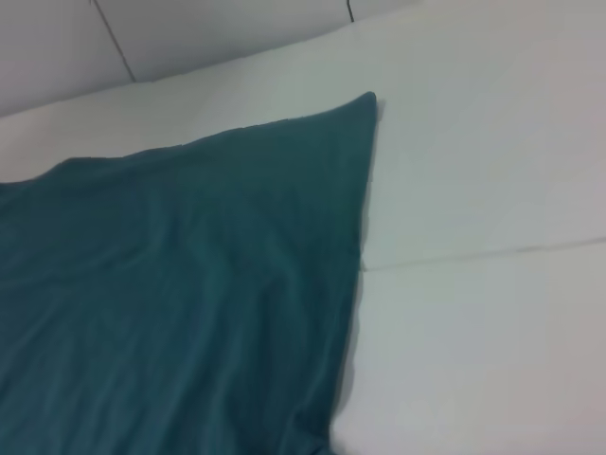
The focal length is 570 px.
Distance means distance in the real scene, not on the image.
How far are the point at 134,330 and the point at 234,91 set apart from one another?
1.541ft

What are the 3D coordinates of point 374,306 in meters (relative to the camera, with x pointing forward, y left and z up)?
(0.360, -0.042, -0.048)

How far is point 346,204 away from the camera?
18.22 inches

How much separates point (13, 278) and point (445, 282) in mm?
396

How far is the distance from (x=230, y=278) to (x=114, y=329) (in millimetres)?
91

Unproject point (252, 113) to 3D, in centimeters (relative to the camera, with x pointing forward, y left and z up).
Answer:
(70.6, 6.9, 14.4)

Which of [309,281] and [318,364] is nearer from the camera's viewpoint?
[318,364]

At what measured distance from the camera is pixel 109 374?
1.232ft

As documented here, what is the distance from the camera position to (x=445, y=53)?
26.55 inches

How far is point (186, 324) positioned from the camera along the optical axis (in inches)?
15.60

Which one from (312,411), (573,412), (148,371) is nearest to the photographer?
(573,412)

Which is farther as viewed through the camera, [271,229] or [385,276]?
[271,229]

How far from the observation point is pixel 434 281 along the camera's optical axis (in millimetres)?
363

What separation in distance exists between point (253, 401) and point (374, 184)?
227 mm

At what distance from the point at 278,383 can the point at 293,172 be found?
25.4cm

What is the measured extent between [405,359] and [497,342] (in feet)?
0.163

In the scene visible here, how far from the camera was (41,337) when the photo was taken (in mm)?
438

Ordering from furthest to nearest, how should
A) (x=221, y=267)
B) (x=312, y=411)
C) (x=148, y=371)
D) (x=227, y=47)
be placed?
1. (x=227, y=47)
2. (x=221, y=267)
3. (x=148, y=371)
4. (x=312, y=411)

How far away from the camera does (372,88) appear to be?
0.655m

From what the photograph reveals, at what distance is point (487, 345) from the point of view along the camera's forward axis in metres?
0.310

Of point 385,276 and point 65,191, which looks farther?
point 65,191

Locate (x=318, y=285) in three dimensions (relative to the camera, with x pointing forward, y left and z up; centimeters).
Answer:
(39.0, -0.7, -3.8)

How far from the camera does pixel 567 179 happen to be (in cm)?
40.6
